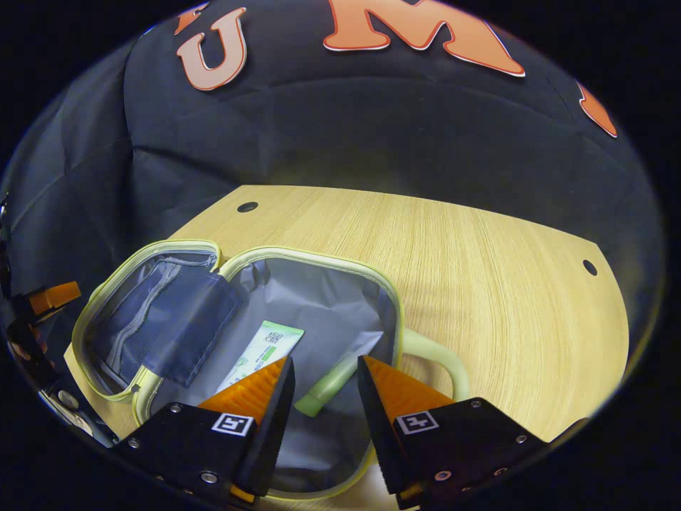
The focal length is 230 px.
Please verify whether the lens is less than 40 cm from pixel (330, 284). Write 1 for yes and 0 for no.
1
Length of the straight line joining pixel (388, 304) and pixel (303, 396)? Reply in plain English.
As the crow flies, pixel (388, 304) to pixel (303, 396) is 13.0 cm.
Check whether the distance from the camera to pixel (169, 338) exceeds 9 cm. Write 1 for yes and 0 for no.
1
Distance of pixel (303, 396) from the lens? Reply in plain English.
The estimated depth of pixel (303, 396) from the camera is 17.2 cm.
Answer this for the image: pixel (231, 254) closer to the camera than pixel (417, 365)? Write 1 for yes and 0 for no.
0
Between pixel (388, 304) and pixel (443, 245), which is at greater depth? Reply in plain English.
Of the two, pixel (388, 304) and pixel (443, 245), the farther is pixel (443, 245).
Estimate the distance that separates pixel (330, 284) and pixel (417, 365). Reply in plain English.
The distance of pixel (330, 284) from pixel (417, 365) is about 14.2 cm.
